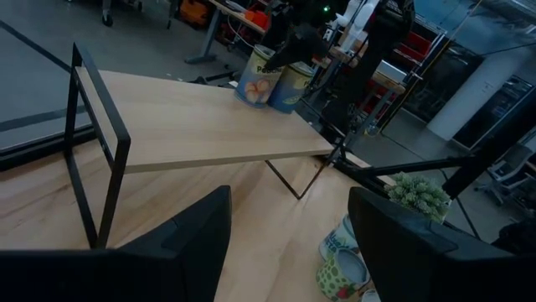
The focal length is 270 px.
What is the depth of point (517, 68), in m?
4.248
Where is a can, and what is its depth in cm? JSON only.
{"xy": [260, 78], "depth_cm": 48.7}
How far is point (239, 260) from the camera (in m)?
0.414
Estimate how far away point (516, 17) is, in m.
3.901
